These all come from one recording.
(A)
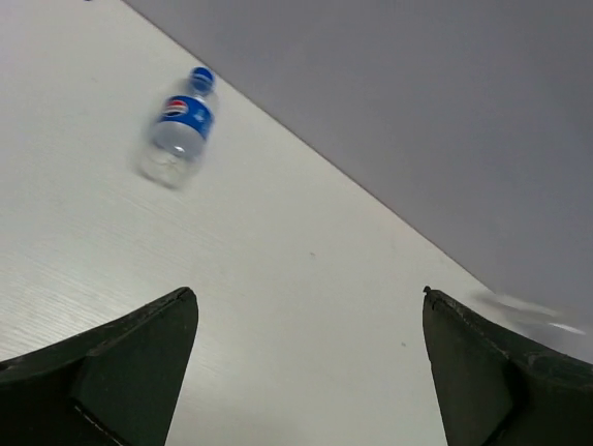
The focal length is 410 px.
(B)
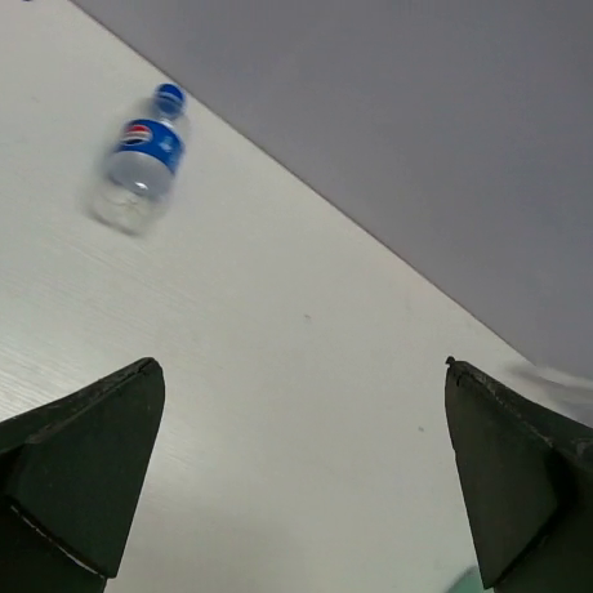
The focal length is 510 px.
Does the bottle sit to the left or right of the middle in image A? left
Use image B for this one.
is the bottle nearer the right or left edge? left
